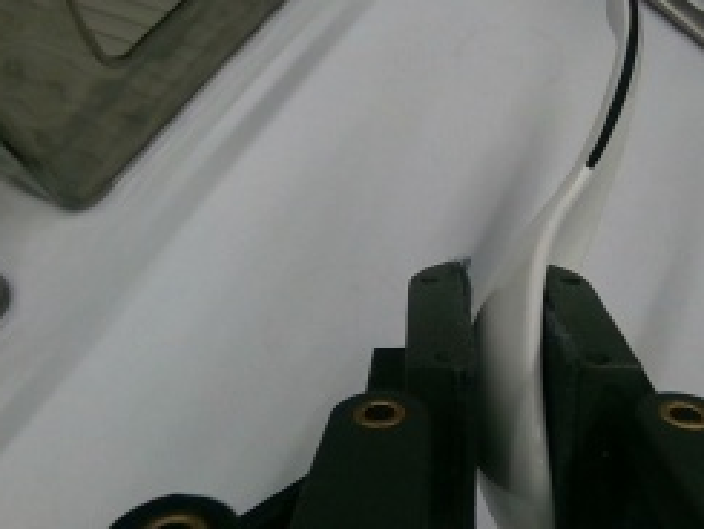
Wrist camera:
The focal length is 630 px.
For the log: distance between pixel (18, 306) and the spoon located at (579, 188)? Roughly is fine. Measured point to point, pixel (18, 306) and the spoon located at (579, 188) are 168 millimetres apart.
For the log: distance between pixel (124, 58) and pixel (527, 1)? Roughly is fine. Measured point to point, pixel (124, 58) and pixel (527, 1) are 149 millimetres apart.
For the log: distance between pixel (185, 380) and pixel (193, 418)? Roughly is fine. Measured point to point, pixel (185, 380) and pixel (193, 418) are 12 millimetres apart.
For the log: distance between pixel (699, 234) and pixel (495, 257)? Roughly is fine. Measured point to point, pixel (699, 234) and pixel (495, 257) are 63 millimetres apart.
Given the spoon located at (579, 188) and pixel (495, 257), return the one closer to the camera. Out of the spoon located at (579, 188) and pixel (495, 257), closest to the camera is the spoon located at (579, 188).
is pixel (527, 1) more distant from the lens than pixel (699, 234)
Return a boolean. true
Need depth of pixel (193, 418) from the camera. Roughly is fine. Pixel (193, 418) appears at a camera distance of 171 millimetres.
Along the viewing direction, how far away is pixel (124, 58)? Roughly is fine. The distance between the lens and pixel (124, 58) is 201 millimetres.
